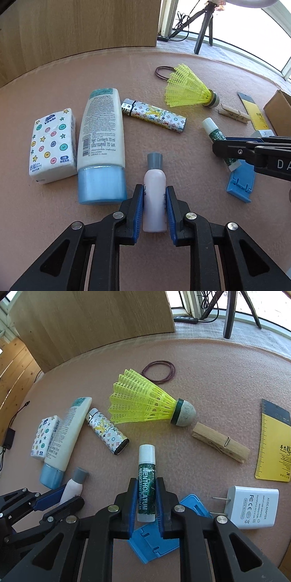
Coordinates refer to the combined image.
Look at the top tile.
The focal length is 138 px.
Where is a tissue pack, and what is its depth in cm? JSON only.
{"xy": [52, 145], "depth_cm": 10.6}
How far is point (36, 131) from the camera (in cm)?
11.0
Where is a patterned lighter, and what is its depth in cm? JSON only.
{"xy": [154, 115], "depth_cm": 15.8}
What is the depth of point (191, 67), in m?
0.248
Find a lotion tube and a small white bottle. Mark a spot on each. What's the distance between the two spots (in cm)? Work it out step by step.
Lotion tube: at (101, 145), depth ≈ 11.3 cm
Small white bottle: at (155, 195), depth ≈ 11.1 cm
Gap across the image ≈ 6.2 cm
Depth gap = 11.3 - 11.1 = 0.2 cm
Total distance = √(gap across the image² + depth gap²) = √(6.2² + 0.2²) = 6.2 cm
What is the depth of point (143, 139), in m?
0.154
